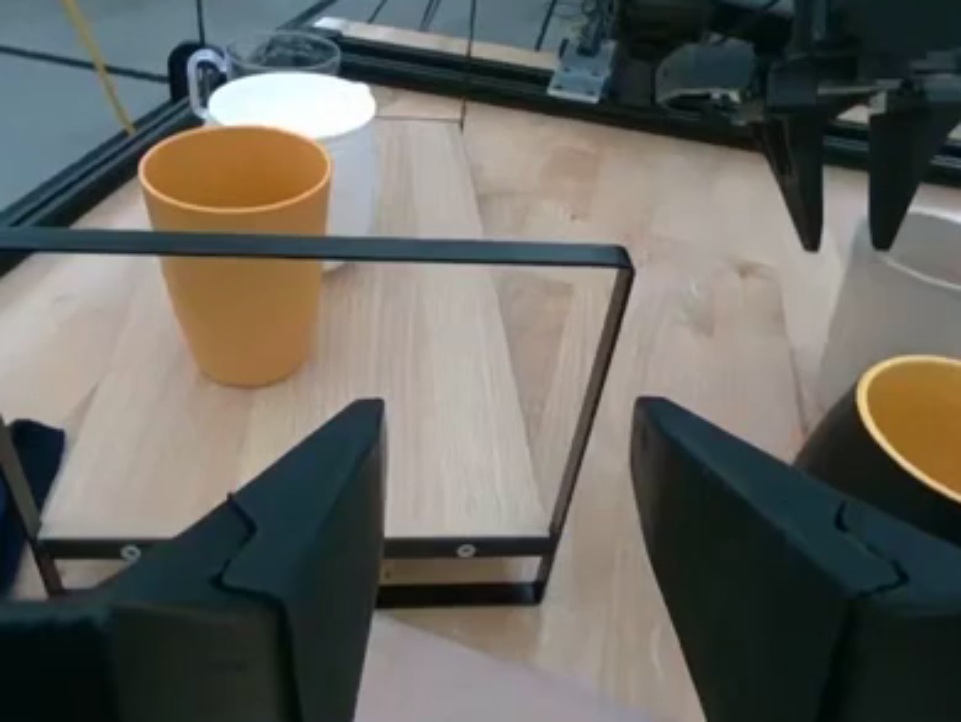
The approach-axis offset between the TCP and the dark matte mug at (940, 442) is 20.1 cm.
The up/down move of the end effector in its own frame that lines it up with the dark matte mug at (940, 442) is 11.6 cm down.
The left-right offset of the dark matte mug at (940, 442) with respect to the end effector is 20.3 cm to the right.
